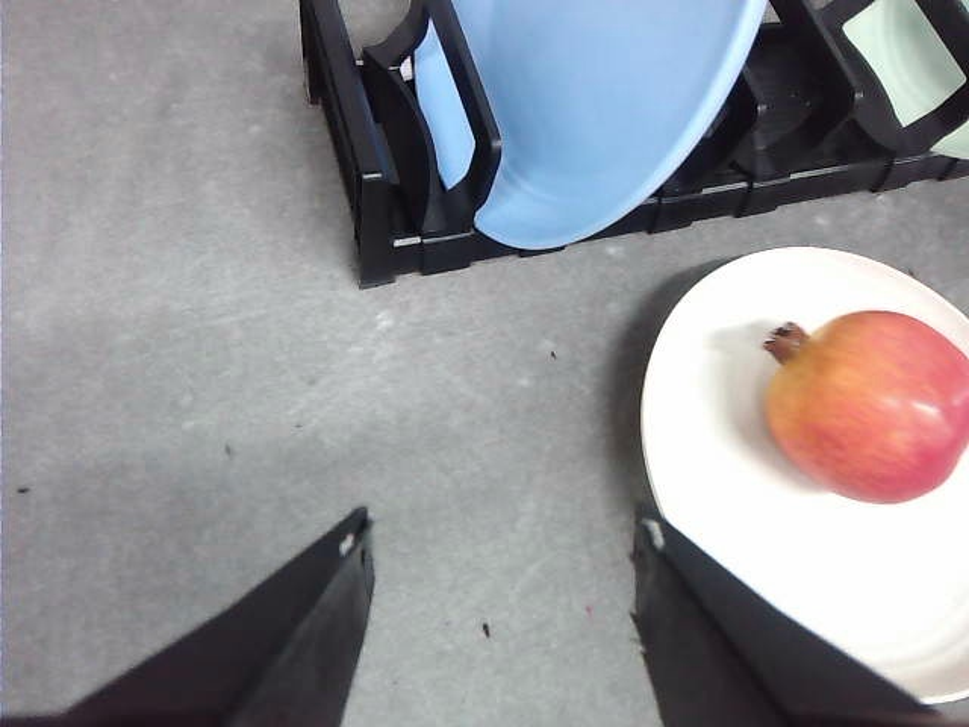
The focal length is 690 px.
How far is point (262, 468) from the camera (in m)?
0.28
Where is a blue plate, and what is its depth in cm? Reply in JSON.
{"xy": [603, 90], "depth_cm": 27.7}
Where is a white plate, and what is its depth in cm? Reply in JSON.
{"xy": [872, 576], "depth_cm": 30.6}
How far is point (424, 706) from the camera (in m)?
0.26
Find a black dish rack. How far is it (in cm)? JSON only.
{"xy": [806, 127], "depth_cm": 36.1}
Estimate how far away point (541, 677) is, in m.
0.27
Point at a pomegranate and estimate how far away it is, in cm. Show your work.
Position in the image: (866, 402)
Edges: (866, 311), (866, 500)
Size in the image = 500 - 311 = 189 px
Actual size ≈ 7.5 cm
Depth = focal length × actual size / size in the image = 690 × 7.5 / 189 = 27.4 cm
